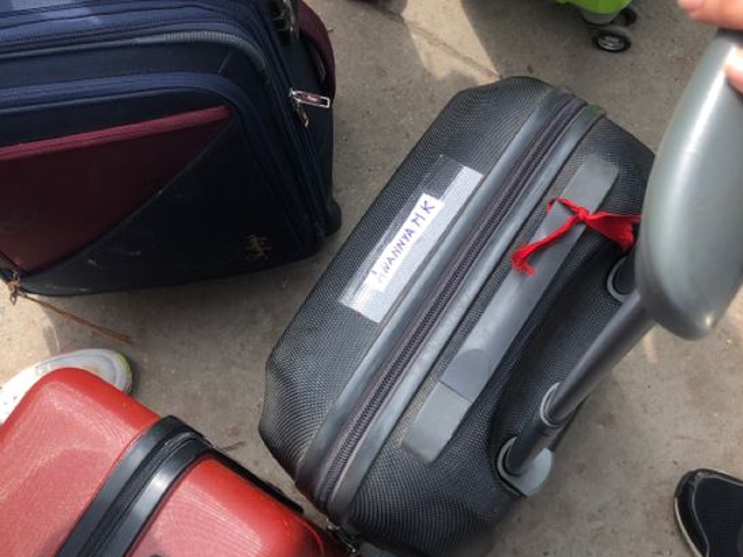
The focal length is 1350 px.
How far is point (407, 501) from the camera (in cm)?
99.7
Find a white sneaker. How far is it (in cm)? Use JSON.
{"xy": [8, 402], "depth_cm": 129.0}
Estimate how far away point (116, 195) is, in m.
1.099
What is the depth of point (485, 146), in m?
1.072
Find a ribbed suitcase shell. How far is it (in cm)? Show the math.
Position in the image: (436, 315)
Edge pixels: (342, 527), (562, 94)
Apparent size = √((562 - 342)² + (527 - 94)²) = 486 px
Physical size ≈ 37.2 cm
Depth = focal length · physical size / apparent size = 1350 · 37.2 / 486 = 103.3 cm
